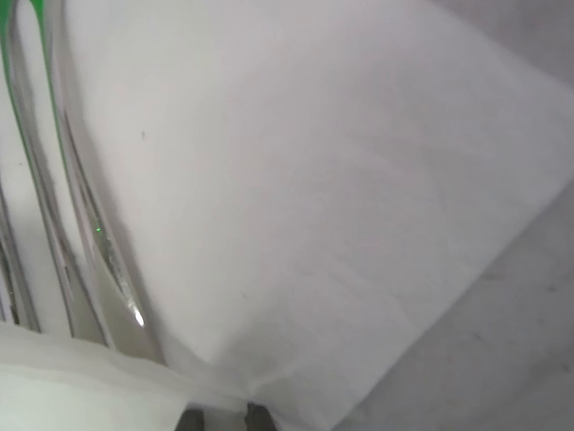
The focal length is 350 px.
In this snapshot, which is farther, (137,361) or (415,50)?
(137,361)

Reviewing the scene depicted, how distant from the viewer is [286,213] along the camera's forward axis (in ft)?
0.28

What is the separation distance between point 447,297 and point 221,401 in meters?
0.06

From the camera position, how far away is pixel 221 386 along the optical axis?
9.7 centimetres

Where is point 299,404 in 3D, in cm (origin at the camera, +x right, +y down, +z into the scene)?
(0.2, 4.5, 9.2)

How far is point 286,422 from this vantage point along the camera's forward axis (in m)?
0.09

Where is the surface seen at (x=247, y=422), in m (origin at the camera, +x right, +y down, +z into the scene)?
(-0.010, 0.049, 0.088)

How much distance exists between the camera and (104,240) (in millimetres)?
97

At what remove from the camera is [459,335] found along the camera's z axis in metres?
0.08

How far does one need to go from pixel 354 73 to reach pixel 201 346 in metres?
0.07

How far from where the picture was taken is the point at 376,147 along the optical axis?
79 mm

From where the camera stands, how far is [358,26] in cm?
7.6

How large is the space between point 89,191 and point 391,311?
0.09 meters

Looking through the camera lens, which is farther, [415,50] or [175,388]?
[175,388]

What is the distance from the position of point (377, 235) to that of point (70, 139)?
0.284 feet

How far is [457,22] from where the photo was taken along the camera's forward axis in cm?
7.3

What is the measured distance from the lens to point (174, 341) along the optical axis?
9.7 centimetres

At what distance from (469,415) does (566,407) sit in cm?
1.7

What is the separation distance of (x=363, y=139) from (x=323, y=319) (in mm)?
40

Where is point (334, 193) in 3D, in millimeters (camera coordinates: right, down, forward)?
(10, -4, 82)
